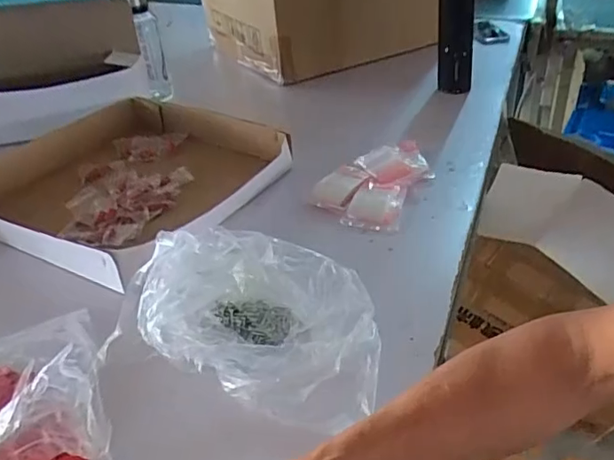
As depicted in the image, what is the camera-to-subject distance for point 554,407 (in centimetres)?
36.0

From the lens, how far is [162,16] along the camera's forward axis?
1847 millimetres

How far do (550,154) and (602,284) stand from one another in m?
0.354

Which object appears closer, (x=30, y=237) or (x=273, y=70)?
(x=30, y=237)

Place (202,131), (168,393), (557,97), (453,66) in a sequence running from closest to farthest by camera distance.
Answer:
(168,393), (202,131), (453,66), (557,97)

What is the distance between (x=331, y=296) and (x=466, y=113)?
74.2cm

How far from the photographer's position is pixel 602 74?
7.802ft

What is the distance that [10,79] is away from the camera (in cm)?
113.9

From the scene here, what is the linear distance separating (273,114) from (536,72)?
3.139 ft

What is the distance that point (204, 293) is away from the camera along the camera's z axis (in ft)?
1.891

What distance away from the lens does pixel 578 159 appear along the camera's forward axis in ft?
4.019

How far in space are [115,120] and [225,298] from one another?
0.507m

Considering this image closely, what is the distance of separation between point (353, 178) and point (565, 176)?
366 millimetres

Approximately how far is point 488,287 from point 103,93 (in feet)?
2.713

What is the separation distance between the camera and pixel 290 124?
126.1 cm

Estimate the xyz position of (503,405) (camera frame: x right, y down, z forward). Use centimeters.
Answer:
(13.3, 11.9, 35.6)

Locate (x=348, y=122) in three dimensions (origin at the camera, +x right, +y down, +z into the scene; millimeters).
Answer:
(96, -247, 1250)

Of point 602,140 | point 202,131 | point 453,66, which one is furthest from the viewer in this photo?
point 602,140

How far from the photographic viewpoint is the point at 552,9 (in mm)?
1665

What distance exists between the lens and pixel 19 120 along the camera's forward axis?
1.022 metres

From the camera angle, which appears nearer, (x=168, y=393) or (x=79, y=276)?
(x=168, y=393)

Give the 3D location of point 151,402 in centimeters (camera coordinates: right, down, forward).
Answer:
(-15.0, 16.8, 54.2)

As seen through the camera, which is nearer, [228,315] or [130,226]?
[228,315]
